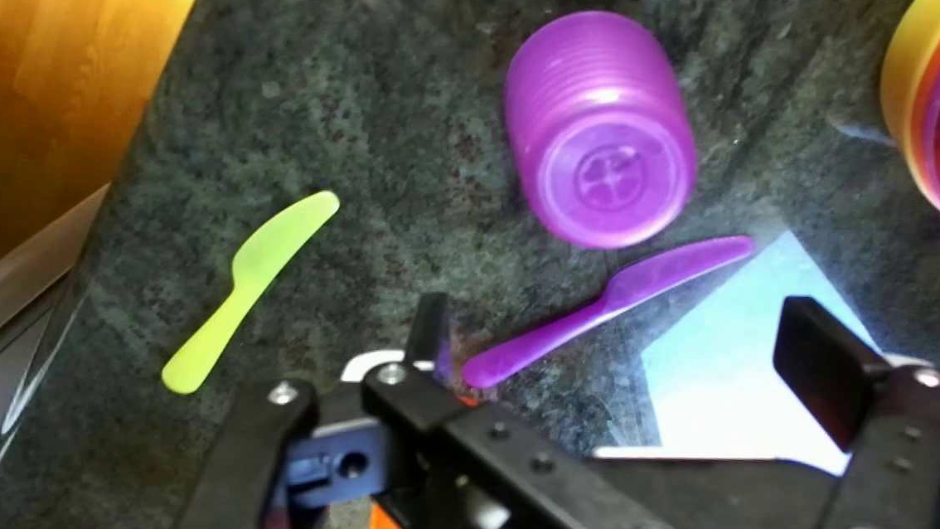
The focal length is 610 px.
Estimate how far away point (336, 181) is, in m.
0.296
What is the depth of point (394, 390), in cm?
11.0
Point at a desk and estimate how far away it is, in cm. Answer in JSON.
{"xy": [377, 104], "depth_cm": 27.5}
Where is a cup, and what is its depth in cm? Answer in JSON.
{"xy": [600, 132], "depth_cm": 19.0}
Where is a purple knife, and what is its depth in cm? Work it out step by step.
Location: (622, 293)
Edge pixels: (463, 376), (738, 235)
Size in pixels = sqrt((738 - 463)^2 + (376 - 235)^2) = 309 px
Actual size ≈ 16.7 cm
Distance = focal length * actual size / size in pixels = 610 * 16.7 / 309 = 33.0 cm
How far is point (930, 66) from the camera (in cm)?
20.8
